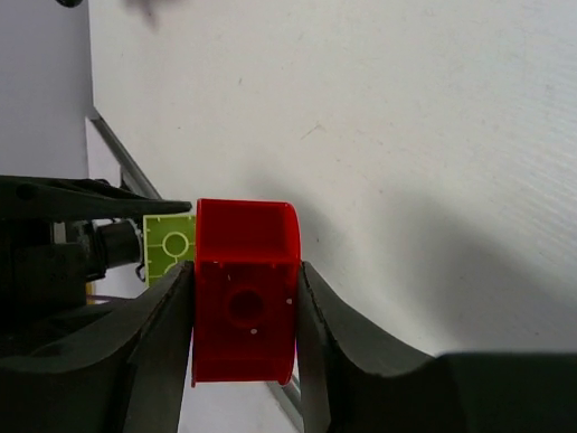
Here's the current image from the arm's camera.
Input: The surface at (531, 153) vs the surface at (168, 137), which is nearer the lens?
Output: the surface at (531, 153)
Input: If I'm looking through this camera, how far away is the surface at (215, 226)?
Output: about 13.8 cm
Input: In three-dimensional space, how far apart are the surface at (168, 137) and the surface at (258, 344)?
Output: about 41.0 cm
Input: How far is the surface at (327, 227) from where the picture was taken?
Output: about 30.3 cm
